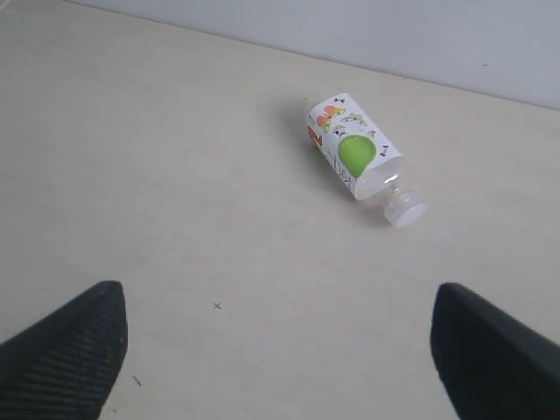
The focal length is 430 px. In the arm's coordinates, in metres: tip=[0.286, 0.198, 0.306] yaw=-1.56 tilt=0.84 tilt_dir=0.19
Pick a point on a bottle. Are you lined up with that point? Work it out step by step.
Bottle: at (366, 161)
Spot straight below the gripper: (339, 386)
Offset right in the picture ≈ 0.042 m
Offset up in the picture ≈ 0.223 m
Picture right, in the arm's axes = (cos(yaw), sin(yaw)) = (cos(-1.56), sin(-1.56)) = (0.011, -1.000)
Picture up, in the arm's axes = (-sin(yaw), cos(yaw)) = (1.000, 0.011)
Move = offset right × picture right + offset up × picture up = 0.042 × (0.011, -1.000) + 0.223 × (1.000, 0.011) = (0.223, -0.040) m
Goal = tip + move = (0.286, 0.198) + (0.223, -0.040) = (0.509, 0.158) m
Length of the move = √(0.223² + (-0.040)²) = 0.227 m
Lined up (within 0.02 m)? 0.227 ≥ 0.02, so no
